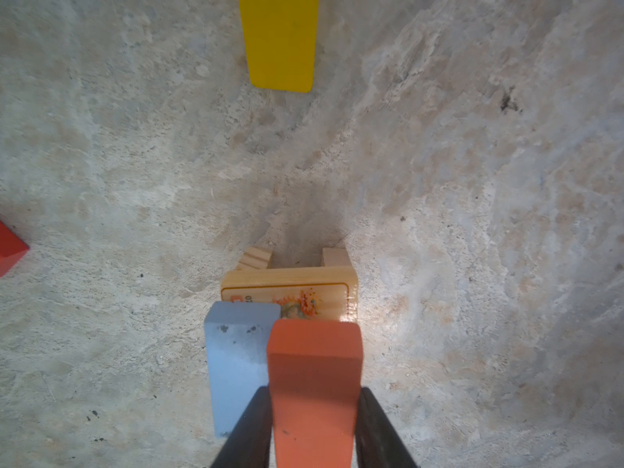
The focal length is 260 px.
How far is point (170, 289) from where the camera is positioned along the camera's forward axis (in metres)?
0.160

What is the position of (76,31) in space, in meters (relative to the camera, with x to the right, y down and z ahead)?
(-0.106, -0.085, 0.123)

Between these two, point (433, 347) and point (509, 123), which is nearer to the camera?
point (509, 123)

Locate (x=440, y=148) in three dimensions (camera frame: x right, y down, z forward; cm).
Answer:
(6.7, -4.1, 13.8)

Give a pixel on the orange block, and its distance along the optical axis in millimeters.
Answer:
(313,356), 74 millimeters

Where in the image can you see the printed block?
(291,293)

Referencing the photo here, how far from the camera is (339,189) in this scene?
0.471ft

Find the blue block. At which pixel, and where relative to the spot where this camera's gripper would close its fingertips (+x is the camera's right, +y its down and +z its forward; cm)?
(236, 365), offset (-3.0, -0.6, 1.3)

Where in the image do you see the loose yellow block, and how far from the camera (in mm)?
(279, 44), 112 mm

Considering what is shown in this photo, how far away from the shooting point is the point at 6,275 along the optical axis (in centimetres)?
15.5

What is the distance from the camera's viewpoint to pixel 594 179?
0.144 meters

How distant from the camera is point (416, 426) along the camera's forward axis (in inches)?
7.68

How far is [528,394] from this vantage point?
18.7cm

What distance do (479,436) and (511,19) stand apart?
0.256 meters

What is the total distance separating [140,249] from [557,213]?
0.239m

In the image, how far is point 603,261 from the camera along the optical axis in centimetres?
15.7

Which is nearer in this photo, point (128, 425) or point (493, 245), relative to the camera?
point (493, 245)

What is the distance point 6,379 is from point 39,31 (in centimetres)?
21.2

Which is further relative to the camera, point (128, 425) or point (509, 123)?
point (128, 425)

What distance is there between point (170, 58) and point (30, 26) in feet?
0.200

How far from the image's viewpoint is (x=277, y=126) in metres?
0.135
